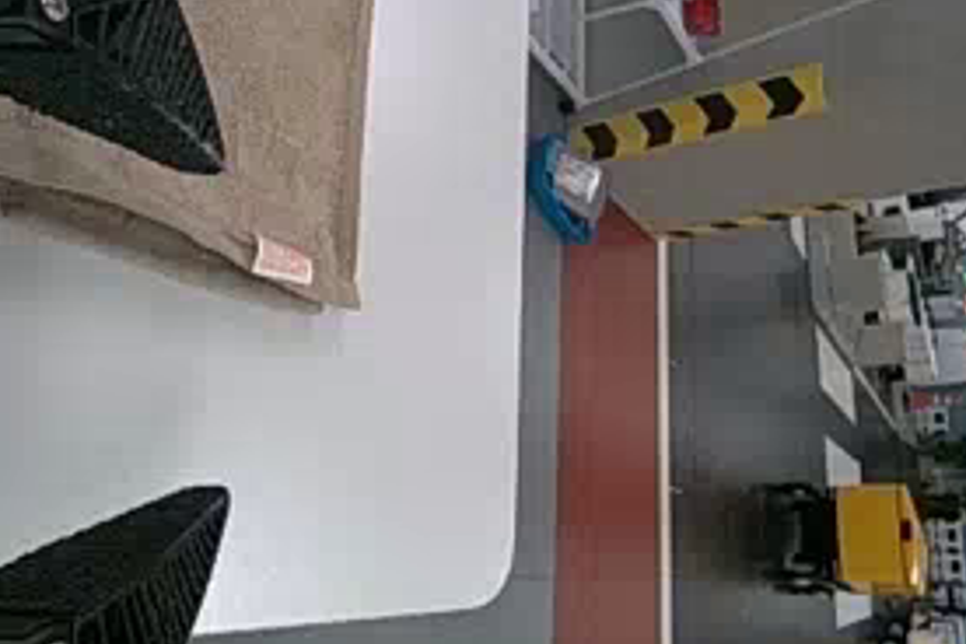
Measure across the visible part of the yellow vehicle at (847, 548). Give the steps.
Physical size: about 54.1 cm
Edges: (847, 488), (847, 589)
Apparent size = 589 - 488 = 101 px
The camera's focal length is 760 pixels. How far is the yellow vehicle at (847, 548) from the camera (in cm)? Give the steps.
Depth = focal length * physical size / apparent size = 760 * 54.1 / 101 = 407.1 cm
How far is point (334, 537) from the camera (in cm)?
33.5
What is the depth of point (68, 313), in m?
0.25
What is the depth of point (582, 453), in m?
2.37
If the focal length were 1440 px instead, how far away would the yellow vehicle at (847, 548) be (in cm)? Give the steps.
Depth = focal length * physical size / apparent size = 1440 * 54.1 / 101 = 771.3 cm
